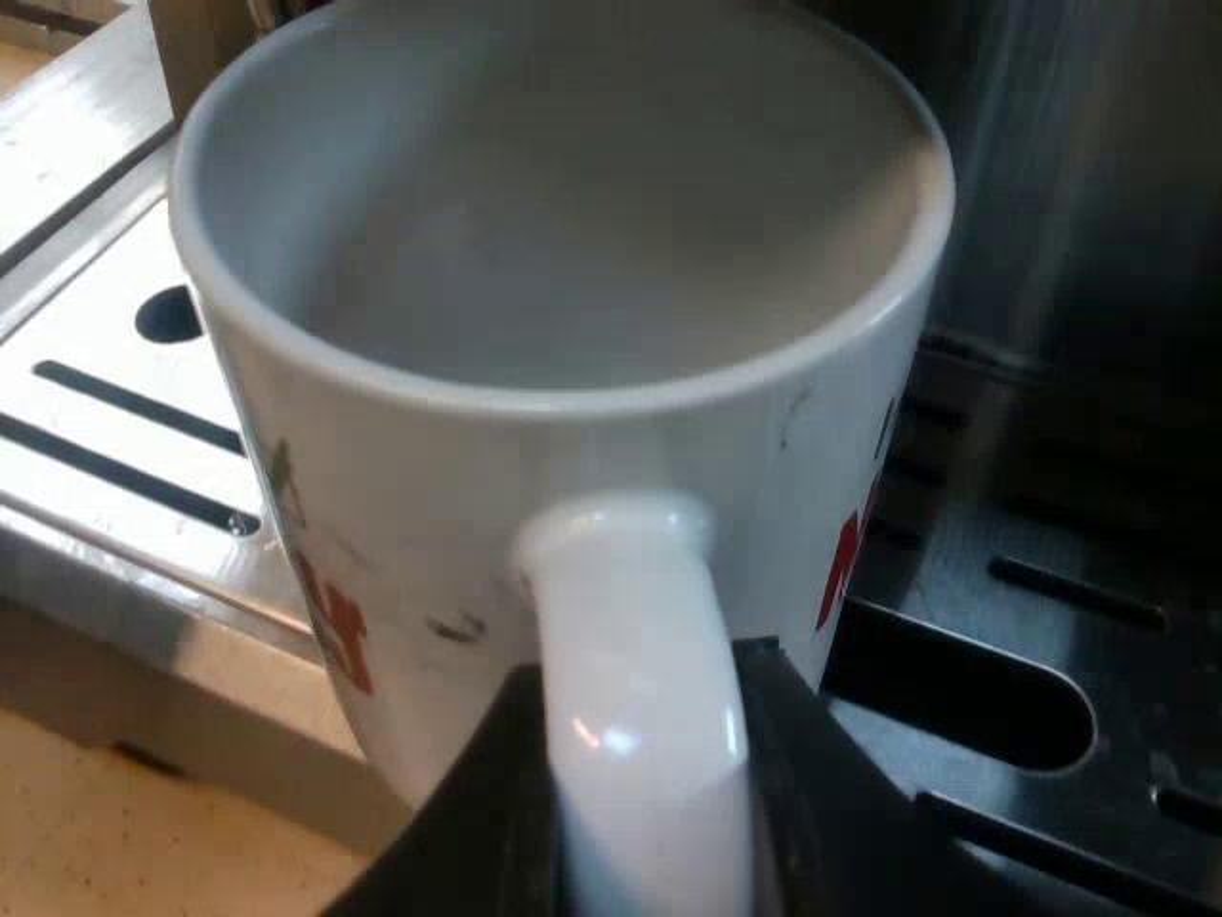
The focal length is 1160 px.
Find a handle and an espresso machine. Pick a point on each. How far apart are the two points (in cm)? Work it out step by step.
Handle: at (646, 730), depth ≈ 9.0 cm
Espresso machine: at (1007, 746), depth ≈ 19.3 cm
Gap in the image plane ≈ 6.6 cm
Depth gap = 19.3 - 9.0 = 10.3 cm
Straight-line distance = √(gap in the image plane² + depth gap²) = √(6.6² + 10.3²) = 12.2 cm
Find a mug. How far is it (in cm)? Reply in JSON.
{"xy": [562, 281], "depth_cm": 18.0}
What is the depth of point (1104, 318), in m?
0.22
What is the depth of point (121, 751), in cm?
24.6
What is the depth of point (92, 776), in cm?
24.4
